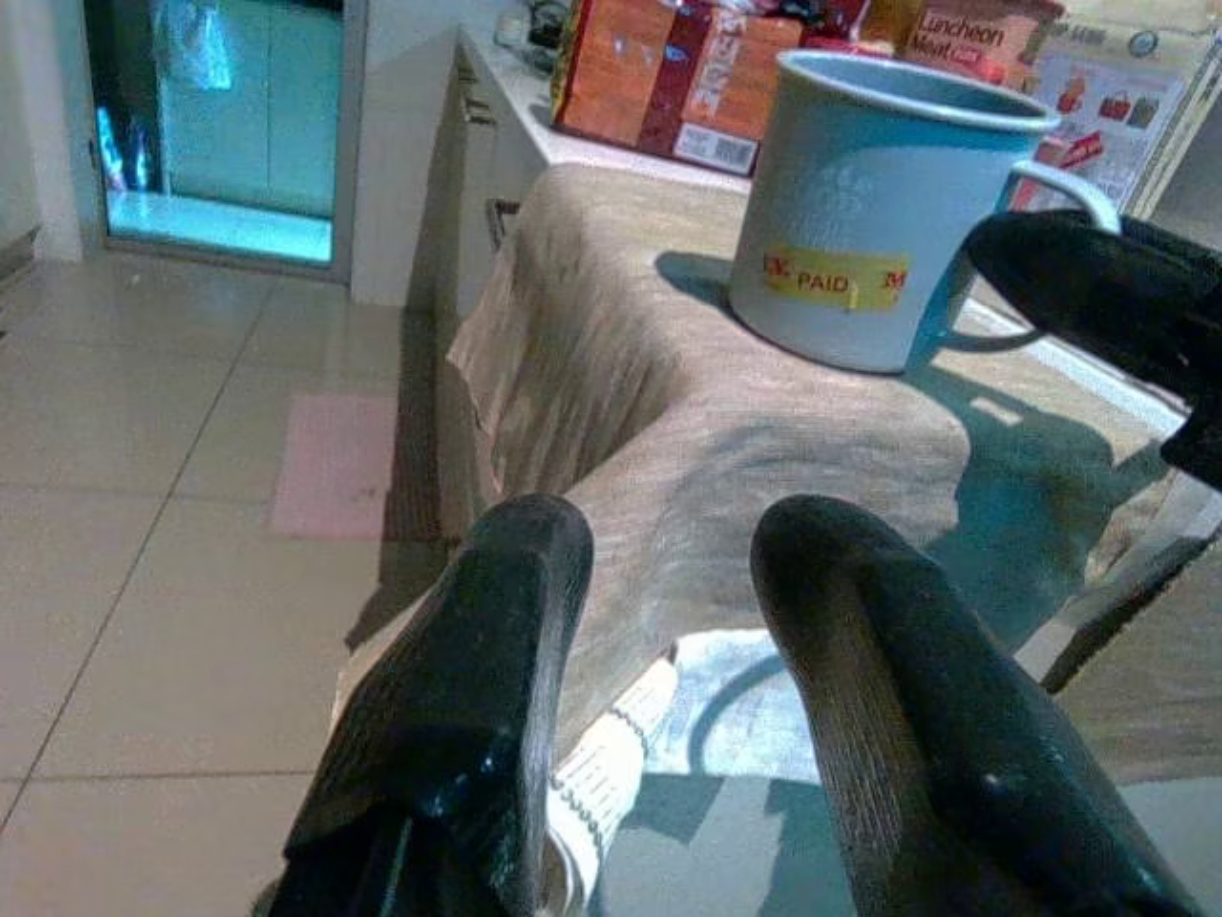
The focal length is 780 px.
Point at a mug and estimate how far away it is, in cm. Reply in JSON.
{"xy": [888, 157], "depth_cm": 21.7}
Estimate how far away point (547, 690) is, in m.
0.07
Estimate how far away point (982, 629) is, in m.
0.07
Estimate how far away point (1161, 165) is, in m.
0.60
